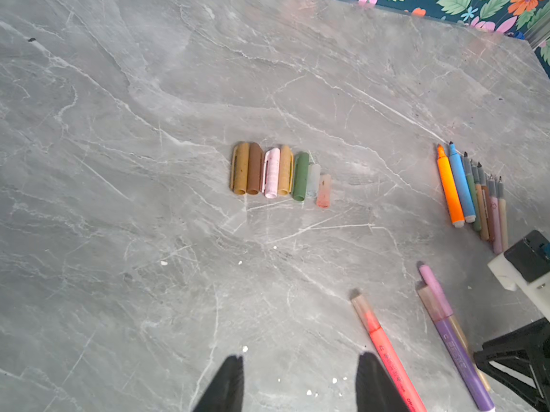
If the photo is revealed on screen with a downward wipe, which of the orange pen at column 448, row 182 or the pale pinkish pen cap at column 432, row 282 shows up first?
A) the orange pen
B) the pale pinkish pen cap
A)

Going from the bottom of the image toward the top, which do you get to later: the pale pinkish pen cap at column 432, row 282 or the orange pen at column 448, row 182?
A) the pale pinkish pen cap
B) the orange pen
B)

